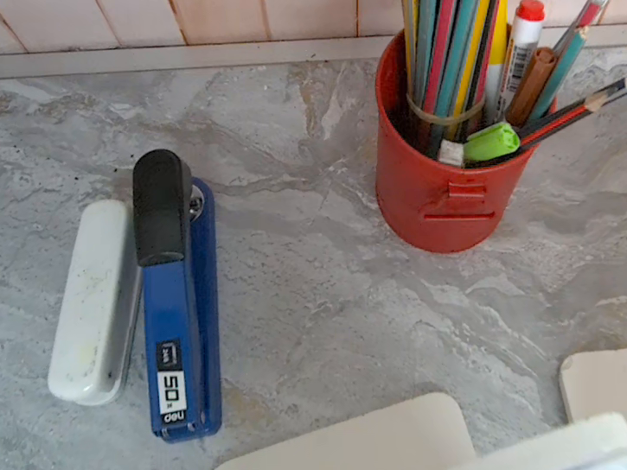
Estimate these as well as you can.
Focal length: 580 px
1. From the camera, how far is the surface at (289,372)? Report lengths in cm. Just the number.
36.2
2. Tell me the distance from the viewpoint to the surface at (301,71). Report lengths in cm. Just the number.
43.1
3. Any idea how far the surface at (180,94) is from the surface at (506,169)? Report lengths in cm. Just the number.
25.4
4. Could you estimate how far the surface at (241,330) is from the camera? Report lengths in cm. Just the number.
37.3
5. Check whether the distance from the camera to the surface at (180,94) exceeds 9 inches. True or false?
true
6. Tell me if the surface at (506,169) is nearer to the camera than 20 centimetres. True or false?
false
